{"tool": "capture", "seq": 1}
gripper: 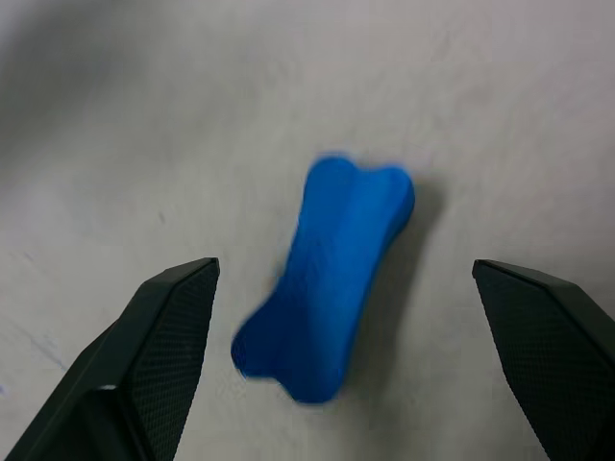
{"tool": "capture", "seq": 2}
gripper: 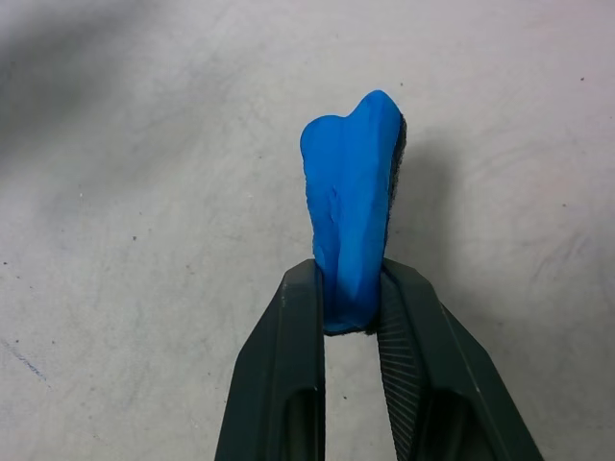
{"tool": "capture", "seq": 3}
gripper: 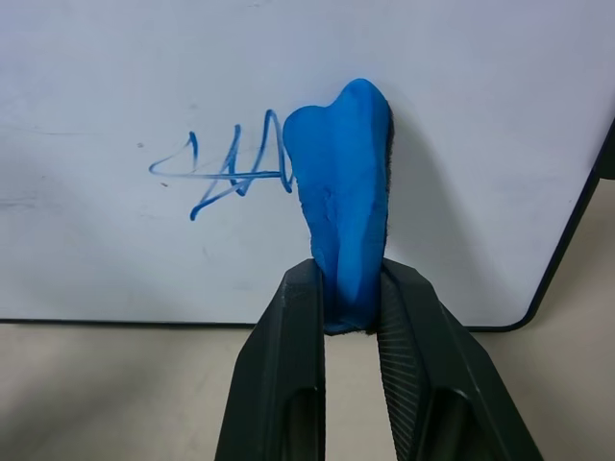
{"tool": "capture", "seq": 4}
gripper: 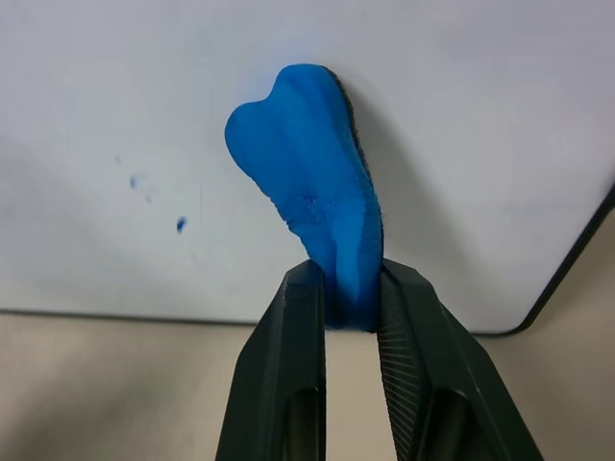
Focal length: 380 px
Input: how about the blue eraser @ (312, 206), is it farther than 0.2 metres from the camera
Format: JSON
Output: {"answer": false}
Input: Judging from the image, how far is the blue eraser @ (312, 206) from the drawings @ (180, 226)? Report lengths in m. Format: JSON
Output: {"answer_m": 0.061}
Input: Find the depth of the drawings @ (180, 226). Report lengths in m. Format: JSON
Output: {"answer_m": 0.135}
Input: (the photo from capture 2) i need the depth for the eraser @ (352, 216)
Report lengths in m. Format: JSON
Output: {"answer_m": 0.094}
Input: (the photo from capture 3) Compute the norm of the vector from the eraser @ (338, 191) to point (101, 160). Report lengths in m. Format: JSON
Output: {"answer_m": 0.088}
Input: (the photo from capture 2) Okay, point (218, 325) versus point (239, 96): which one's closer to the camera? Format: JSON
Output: {"answer": "point (218, 325)"}
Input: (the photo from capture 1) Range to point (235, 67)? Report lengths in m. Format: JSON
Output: {"answer_m": 0.152}
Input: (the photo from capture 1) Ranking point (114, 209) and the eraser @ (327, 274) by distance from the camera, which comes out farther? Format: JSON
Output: {"answer": "point (114, 209)"}
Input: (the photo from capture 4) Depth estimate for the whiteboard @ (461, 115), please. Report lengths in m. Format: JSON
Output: {"answer_m": 0.098}
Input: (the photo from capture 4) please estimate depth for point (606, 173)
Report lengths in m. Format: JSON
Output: {"answer_m": 0.106}
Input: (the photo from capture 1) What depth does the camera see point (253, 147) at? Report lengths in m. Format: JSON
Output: {"answer_m": 0.141}
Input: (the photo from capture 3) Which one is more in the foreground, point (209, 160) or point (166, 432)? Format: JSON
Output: {"answer": "point (209, 160)"}
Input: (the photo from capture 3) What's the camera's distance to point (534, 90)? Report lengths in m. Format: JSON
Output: {"answer_m": 0.109}
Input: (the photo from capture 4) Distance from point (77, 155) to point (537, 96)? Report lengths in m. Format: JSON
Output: {"answer_m": 0.129}
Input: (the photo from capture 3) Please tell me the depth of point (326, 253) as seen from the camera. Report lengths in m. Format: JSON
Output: {"answer_m": 0.091}
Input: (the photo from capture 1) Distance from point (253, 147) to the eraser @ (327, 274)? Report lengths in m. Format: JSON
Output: {"answer_m": 0.061}
